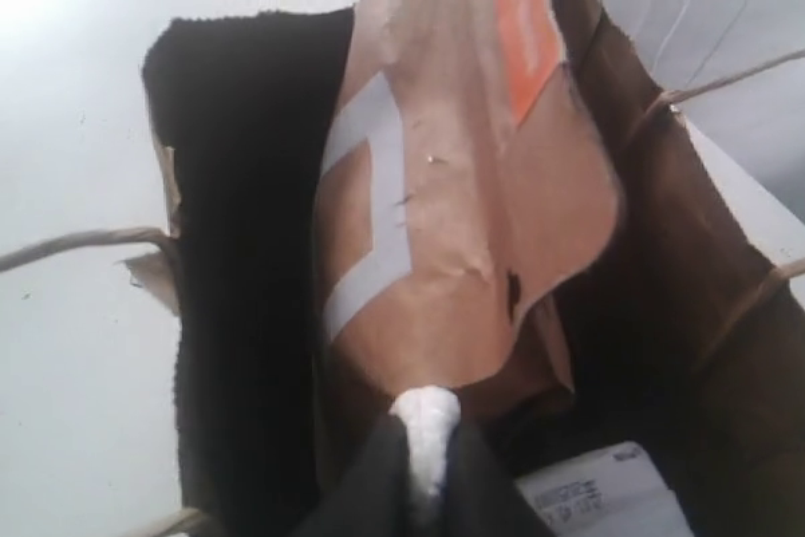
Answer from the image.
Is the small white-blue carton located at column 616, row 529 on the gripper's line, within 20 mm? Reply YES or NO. NO
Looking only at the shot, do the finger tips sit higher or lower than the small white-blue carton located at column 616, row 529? higher
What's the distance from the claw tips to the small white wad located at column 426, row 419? ~1.3 cm
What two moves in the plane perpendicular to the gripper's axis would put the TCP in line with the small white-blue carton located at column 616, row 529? right 4.1 cm, down 2.4 cm
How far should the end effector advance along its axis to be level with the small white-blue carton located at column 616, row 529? ~1.2 cm
